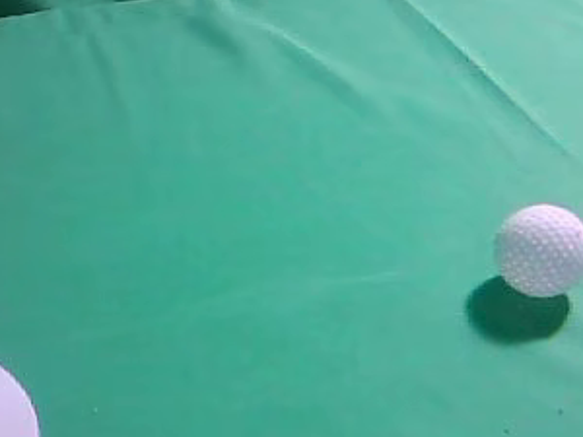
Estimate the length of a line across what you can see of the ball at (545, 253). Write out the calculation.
Physical span ~ 3.8 cm
Opposite edges: (545, 204), (545, 296)
Span in the image = 296 - 204 = 92 px
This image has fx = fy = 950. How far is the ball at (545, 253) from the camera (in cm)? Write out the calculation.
Depth = focal length * physical span / span in the image = 950 * 3.8 / 92 = 39.2 cm
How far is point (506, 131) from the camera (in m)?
0.533
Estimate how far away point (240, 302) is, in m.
0.423
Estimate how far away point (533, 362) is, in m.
0.389
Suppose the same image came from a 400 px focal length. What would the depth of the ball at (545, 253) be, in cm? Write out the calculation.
Depth = focal length * physical span / span in the image = 400 * 3.8 / 92 = 16.5 cm
